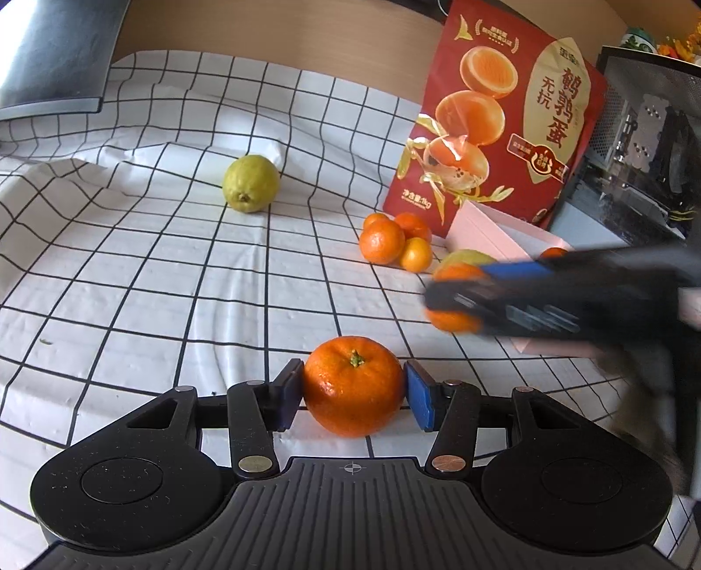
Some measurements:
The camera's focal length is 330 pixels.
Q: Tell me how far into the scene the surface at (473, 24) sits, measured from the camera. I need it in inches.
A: 11.5 in.
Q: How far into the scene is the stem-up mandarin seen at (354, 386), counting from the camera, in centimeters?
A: 12.4 cm.
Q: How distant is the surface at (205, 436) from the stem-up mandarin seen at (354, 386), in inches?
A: 2.7 in.
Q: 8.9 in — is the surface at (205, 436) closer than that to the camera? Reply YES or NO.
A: YES.
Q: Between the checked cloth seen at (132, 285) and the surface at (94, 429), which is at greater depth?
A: The checked cloth seen at (132, 285).
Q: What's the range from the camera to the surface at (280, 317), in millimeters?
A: 206 mm.
